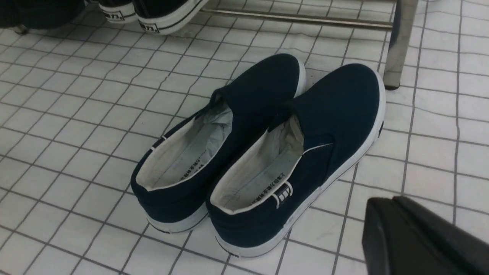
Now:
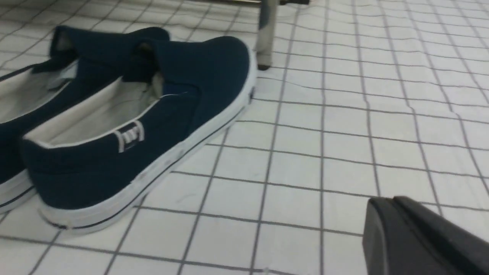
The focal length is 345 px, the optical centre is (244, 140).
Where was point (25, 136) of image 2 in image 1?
[211, 201]
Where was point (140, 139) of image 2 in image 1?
[290, 195]
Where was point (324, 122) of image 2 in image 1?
[458, 161]
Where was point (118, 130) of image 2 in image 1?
[275, 193]
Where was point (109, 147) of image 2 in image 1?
[270, 206]
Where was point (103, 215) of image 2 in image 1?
[262, 253]
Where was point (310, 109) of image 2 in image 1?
[442, 144]
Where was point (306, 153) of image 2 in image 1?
[436, 197]
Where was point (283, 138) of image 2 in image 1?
[414, 179]
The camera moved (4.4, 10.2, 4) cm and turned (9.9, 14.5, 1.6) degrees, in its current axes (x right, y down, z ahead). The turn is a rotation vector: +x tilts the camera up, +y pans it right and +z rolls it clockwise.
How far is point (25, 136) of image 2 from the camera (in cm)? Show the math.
Match in image 1: (211, 201)
Lens distortion: small
Without the rotation = (211, 201) rotated by (-9.9, -14.5, -1.6) degrees = (117, 274)
Shift in y = 274 - 136 = 138 px
Pixels from centre = 274 - 140 = 134 px
Depth = (focal length × move down - pixels from centre × move ahead) / shift = (345 × 10.2 - 134 × 4) / 138 = (3519 - 536) / 138 = 2983 / 138 = 21.6 cm
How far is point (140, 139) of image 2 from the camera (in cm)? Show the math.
Match in image 1: (290, 195)
Lens distortion: small
Without the rotation = (290, 195) rotated by (-9.9, -14.5, -1.6) degrees = (205, 258)
Shift in y = 258 - 139 = 119 px
Pixels from centre = 258 - 140 = 118 px
Depth = (focal length × move down - pixels from centre × move ahead) / shift = (345 × 10.2 - 118 × 4) / 119 = (3519 - 472) / 119 = 3047 / 119 = 25.6 cm
